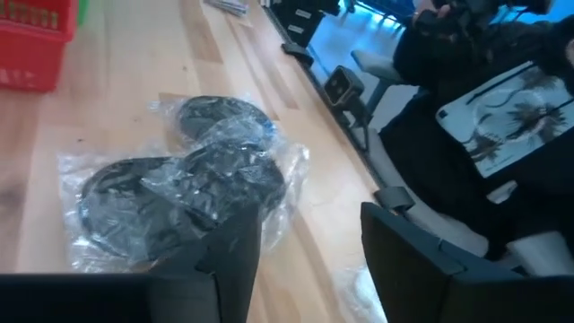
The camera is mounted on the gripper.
The spot at (387, 278) is less than 6 cm from camera, true? Answer yes or no.
No.

How much extra depth does the spot at (430, 46) have over the spot at (227, 268)?
63.6 cm.

which one closer to camera, the spot at (257, 130) or the spot at (542, 230)?
The spot at (257, 130).

Need depth of the spot at (242, 239) from the camera.
7.4 cm.

Using depth, how far is the spot at (430, 46) from the spot at (37, 35)?
74.9 cm.

Please tell me the depth of the spot at (37, 35) as seen from the camera.
18.6 cm.

Measure the spot at (242, 239) to the spot at (257, 130), straight line.
20.4 cm.

